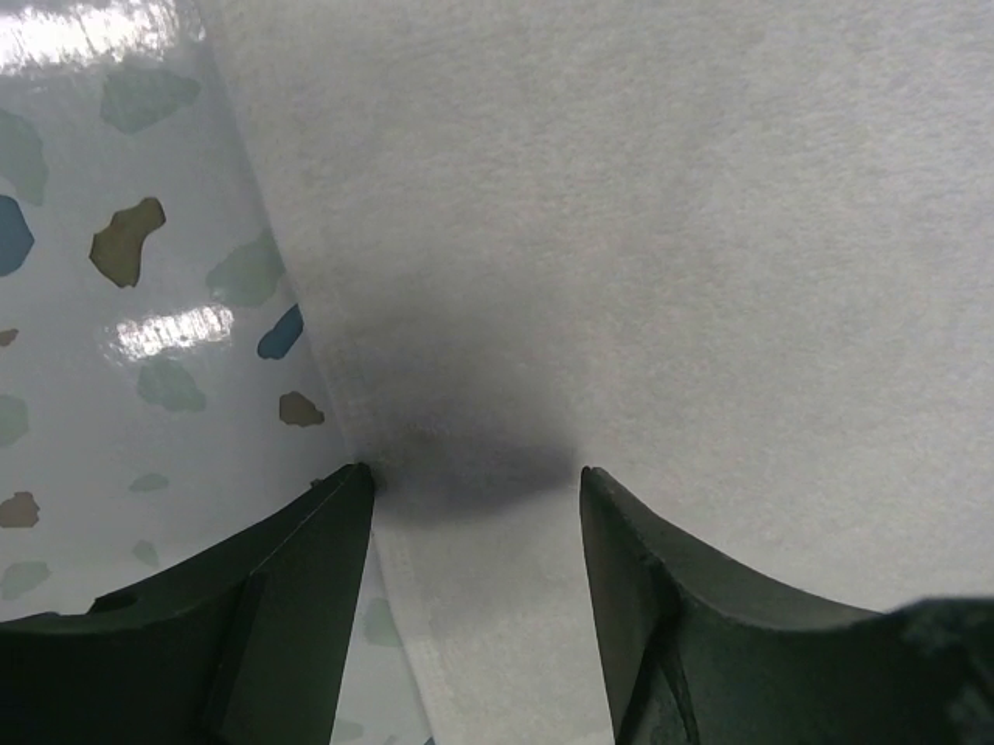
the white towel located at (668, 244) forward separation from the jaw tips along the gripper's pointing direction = 0.04 m
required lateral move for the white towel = right
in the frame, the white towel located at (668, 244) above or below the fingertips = above
